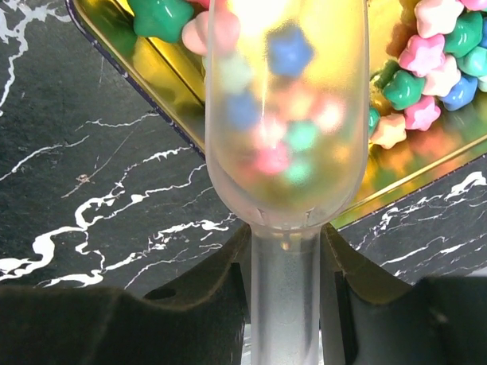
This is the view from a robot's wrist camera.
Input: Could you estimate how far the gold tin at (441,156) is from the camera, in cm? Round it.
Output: It's about 21 cm away.
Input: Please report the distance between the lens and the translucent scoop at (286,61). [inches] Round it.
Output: I'd say 4 in.
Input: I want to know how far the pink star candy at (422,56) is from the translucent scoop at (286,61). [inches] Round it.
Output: ~4 in
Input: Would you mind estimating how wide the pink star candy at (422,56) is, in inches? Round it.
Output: Maybe 1 in.
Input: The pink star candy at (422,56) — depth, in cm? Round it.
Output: Its depth is about 18 cm.
